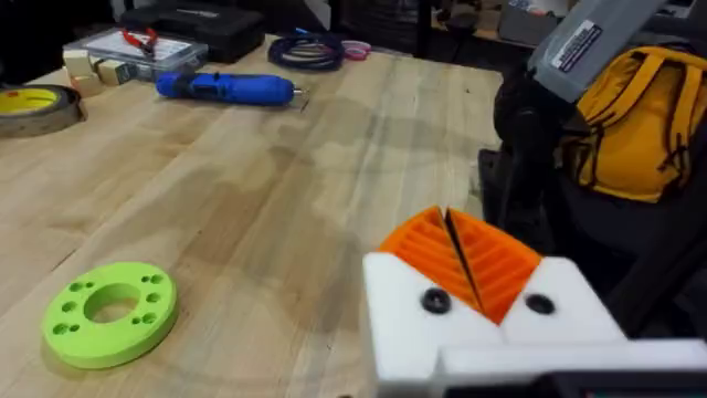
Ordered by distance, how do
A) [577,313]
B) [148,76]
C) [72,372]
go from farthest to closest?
[148,76] > [72,372] > [577,313]

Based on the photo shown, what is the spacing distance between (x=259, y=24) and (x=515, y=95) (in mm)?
633

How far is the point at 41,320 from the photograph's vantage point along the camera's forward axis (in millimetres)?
308

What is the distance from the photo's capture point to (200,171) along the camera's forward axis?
48.1 cm

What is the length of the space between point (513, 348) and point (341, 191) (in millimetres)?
376

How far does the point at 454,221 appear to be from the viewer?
0.581ft

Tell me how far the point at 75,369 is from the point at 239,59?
0.65 meters

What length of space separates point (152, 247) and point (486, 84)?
0.69 meters

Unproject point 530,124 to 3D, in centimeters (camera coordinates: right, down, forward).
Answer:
(17.4, -7.6, 38.9)

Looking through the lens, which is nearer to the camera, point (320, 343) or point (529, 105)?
point (320, 343)

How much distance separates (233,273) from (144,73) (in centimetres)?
46.7

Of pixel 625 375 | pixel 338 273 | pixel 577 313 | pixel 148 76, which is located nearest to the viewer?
pixel 625 375

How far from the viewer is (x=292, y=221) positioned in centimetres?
42.7

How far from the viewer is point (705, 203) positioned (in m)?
0.23

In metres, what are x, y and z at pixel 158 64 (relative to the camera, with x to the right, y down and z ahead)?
(-0.308, -0.222, 0.646)

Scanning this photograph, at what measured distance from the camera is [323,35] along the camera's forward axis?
866mm

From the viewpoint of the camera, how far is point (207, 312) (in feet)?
1.08

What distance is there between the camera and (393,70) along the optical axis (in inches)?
32.77

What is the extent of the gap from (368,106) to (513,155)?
0.31m

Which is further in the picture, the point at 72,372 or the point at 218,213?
the point at 218,213

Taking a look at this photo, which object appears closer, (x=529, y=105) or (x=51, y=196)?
(x=529, y=105)

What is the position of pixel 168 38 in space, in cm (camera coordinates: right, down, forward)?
(-33.6, -30.4, 74.3)

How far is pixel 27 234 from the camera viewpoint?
0.37 m
